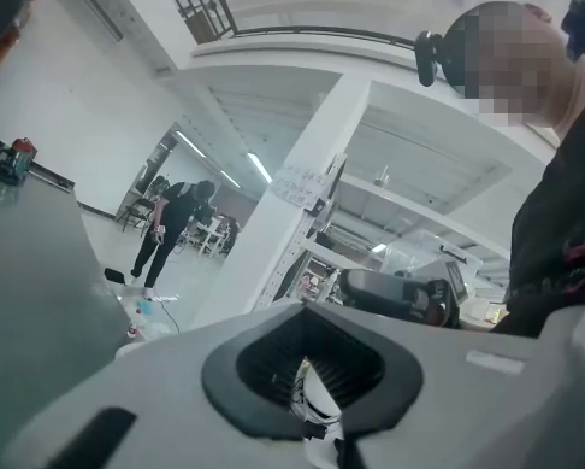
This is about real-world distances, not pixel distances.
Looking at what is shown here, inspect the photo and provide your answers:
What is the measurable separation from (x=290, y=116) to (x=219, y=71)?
1069 mm

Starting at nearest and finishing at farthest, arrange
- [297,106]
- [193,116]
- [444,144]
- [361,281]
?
[361,281] → [444,144] → [297,106] → [193,116]

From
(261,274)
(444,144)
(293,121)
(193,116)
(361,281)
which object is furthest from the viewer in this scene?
(193,116)

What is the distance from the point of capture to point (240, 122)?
115.27 inches

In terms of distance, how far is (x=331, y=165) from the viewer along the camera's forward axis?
0.99 metres

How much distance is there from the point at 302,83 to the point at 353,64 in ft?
1.55

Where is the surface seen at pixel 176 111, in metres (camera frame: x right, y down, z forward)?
(-2.537, -2.589, 3.036)

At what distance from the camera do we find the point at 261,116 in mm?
2474

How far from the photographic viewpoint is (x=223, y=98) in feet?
7.91

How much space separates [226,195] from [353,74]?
4.68 meters

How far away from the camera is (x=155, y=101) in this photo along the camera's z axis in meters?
2.54

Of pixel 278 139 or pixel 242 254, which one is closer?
pixel 242 254

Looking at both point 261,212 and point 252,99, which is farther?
point 252,99

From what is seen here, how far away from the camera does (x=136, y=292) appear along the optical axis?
180.2 centimetres

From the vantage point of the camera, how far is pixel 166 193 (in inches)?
69.58

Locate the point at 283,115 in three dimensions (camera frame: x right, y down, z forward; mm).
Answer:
(-133, -1655, 2224)

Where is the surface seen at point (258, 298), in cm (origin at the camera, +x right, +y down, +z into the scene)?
(-17.2, 32.3, 89.7)

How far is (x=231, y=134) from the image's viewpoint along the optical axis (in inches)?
127.58

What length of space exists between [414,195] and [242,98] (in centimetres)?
291.3

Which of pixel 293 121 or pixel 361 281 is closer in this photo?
pixel 361 281

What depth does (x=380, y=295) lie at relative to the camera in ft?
0.57

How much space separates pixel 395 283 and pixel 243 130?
375.3cm

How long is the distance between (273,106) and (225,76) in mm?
767
